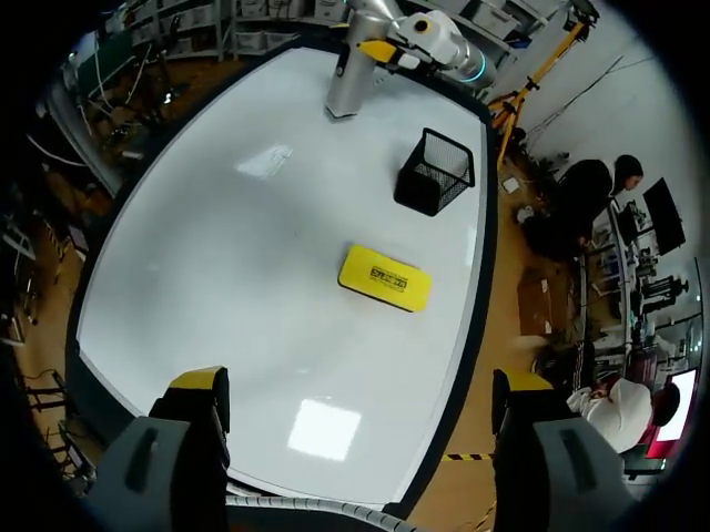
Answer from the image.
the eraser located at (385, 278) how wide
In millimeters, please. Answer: 52 millimeters
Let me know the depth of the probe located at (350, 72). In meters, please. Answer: 0.233 meters
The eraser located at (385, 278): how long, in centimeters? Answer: 11.0 centimeters
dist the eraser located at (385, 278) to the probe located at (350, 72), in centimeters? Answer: 28.6 centimeters
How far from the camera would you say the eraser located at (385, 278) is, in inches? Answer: 10.7 inches
